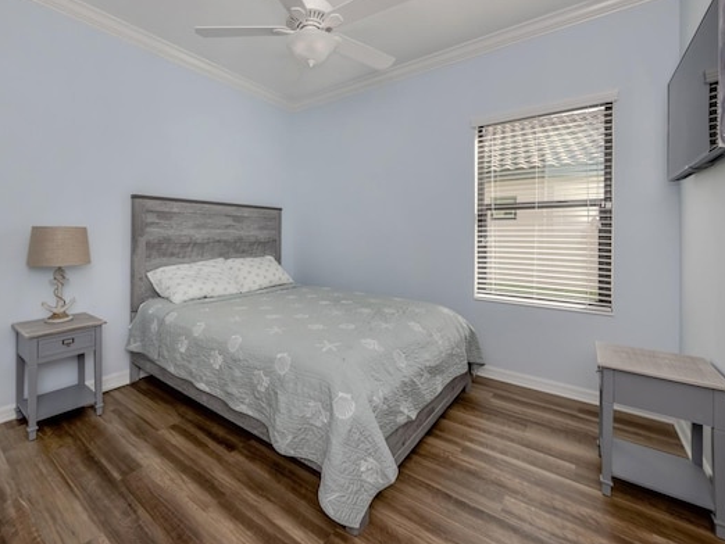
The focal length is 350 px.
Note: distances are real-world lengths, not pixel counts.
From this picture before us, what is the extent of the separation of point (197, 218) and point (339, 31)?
6.47 feet

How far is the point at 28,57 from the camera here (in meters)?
2.07

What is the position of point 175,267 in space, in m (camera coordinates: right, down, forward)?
(-1.60, -0.05, 2.86)

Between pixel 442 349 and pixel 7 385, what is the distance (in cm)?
276

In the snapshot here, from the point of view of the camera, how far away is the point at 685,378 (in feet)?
4.99

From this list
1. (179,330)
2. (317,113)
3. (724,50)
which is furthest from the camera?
(317,113)

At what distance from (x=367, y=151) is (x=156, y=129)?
6.31 ft

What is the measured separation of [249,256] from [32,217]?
176cm

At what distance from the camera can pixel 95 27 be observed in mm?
2350

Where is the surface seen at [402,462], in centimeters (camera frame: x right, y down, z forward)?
(20, 100, 189)

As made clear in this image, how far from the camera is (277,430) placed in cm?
164

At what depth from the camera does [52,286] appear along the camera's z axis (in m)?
2.26

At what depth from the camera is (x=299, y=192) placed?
4.10 metres

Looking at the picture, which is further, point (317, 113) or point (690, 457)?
point (317, 113)

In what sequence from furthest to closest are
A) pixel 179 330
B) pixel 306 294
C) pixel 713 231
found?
pixel 306 294
pixel 179 330
pixel 713 231

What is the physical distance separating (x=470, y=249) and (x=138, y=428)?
2712 mm

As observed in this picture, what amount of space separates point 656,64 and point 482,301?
1934 mm

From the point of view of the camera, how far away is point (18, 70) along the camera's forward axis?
2.03 metres

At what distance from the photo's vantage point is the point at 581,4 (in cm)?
241

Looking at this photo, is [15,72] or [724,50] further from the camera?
[15,72]

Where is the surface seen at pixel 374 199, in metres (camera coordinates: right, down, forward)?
(0.10, -0.74, 3.49)

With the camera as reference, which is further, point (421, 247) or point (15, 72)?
point (421, 247)

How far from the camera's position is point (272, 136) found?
12.7ft
